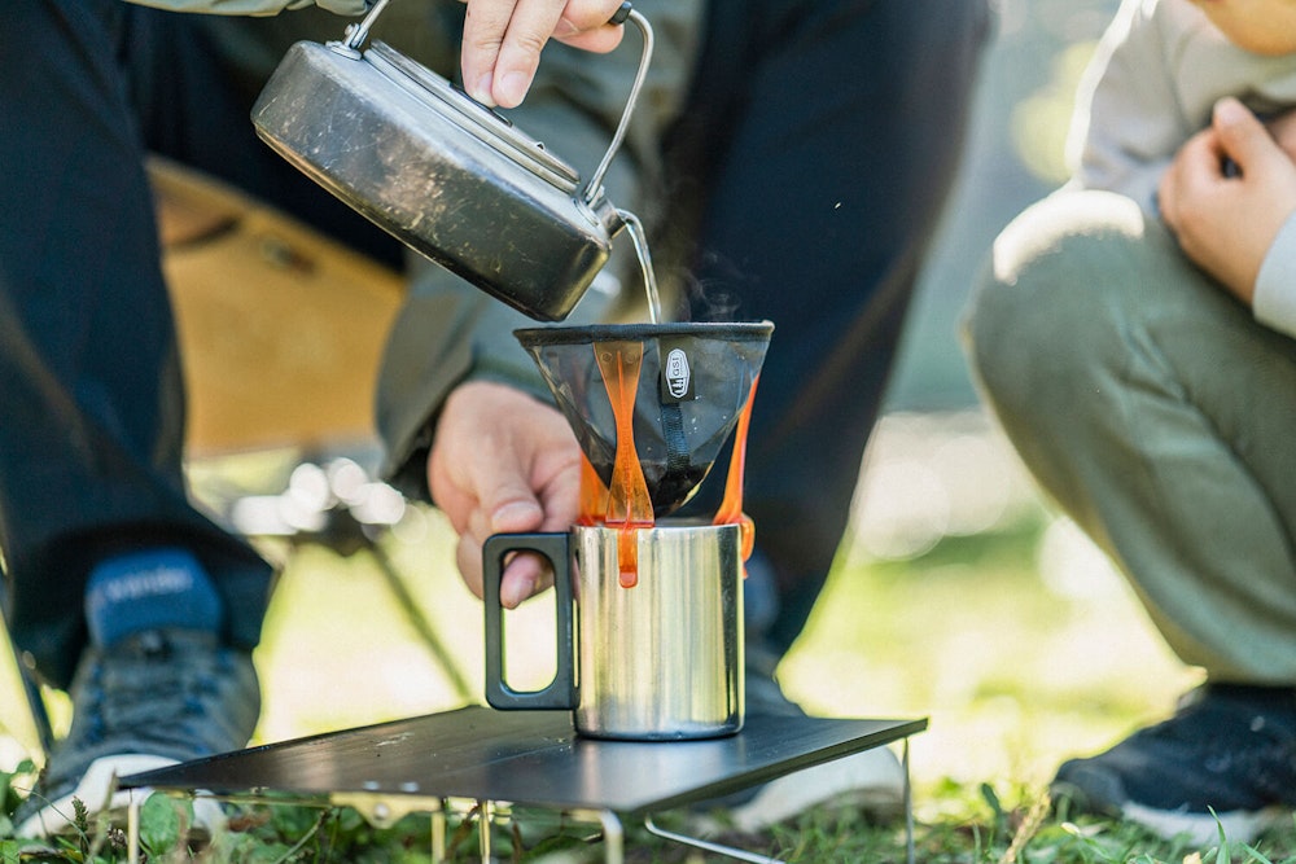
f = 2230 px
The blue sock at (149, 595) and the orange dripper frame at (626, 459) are 0.4 m apart.
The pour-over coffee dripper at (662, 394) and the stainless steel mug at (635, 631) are 0.1 m apart.
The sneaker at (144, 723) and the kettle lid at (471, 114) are 0.4 m apart.
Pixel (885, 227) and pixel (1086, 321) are 0.2 m apart.
